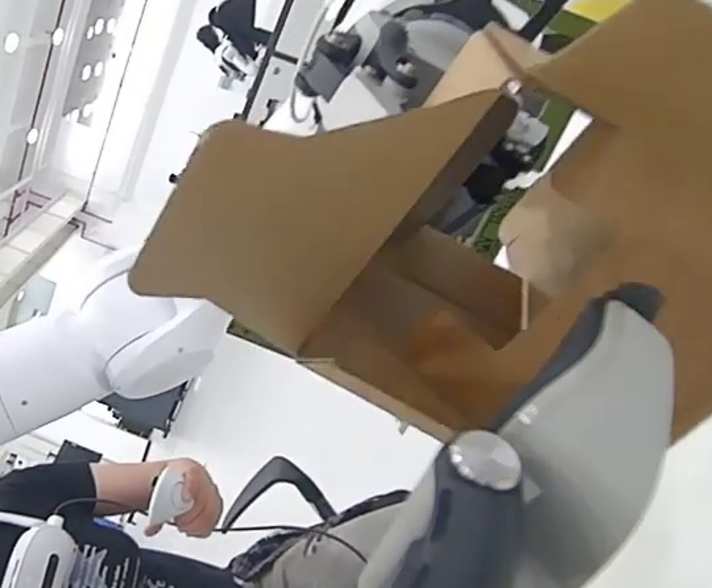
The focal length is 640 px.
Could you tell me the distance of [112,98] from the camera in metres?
5.73

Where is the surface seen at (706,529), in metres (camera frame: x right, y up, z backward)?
(0.168, -0.114, -0.360)

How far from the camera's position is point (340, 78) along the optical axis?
22.1 centimetres

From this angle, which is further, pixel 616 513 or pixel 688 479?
pixel 688 479

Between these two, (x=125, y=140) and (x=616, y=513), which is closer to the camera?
(x=616, y=513)

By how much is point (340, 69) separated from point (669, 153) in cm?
12.0

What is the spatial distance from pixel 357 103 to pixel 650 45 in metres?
0.10

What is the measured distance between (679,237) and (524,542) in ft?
0.26

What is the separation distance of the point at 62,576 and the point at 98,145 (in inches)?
231.41

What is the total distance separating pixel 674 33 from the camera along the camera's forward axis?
12.5 cm

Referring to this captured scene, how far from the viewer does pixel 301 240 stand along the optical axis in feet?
0.41

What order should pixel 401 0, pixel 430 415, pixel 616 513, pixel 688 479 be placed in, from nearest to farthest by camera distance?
pixel 616 513 → pixel 430 415 → pixel 401 0 → pixel 688 479

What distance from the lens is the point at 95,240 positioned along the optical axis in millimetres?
6042

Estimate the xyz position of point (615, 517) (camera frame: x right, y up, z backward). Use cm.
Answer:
(3.1, -2.8, -9.0)

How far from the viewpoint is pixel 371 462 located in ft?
7.14

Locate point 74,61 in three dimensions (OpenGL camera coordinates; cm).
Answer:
(-270.2, 232.0, -562.8)

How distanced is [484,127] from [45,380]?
0.42 m

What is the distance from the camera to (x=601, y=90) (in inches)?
5.09

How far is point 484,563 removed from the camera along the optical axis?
75 mm

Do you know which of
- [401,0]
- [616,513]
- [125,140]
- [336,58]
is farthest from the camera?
[125,140]

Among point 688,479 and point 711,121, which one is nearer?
point 711,121

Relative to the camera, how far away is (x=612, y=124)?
0.13m

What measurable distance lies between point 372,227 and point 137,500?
0.79 metres
